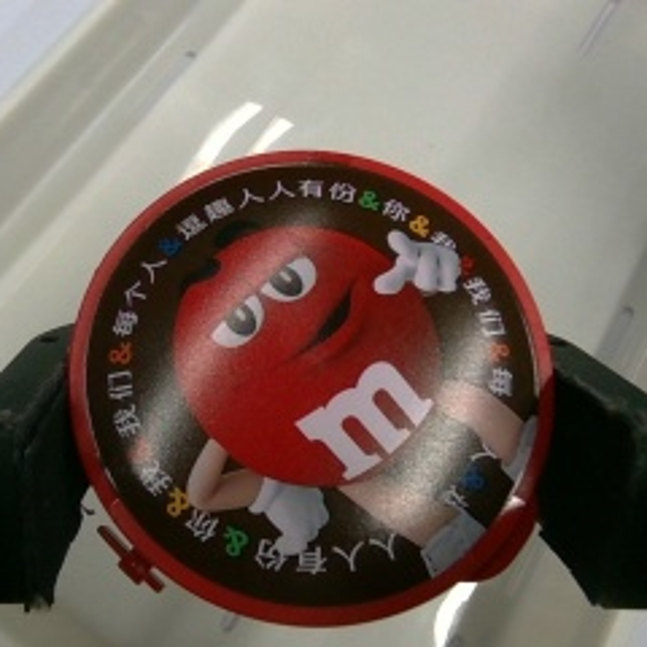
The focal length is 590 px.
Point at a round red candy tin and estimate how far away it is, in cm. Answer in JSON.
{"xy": [311, 370], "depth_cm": 7.6}
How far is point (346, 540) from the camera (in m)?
0.071
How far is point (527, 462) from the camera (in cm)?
7.4
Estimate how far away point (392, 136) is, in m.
0.210
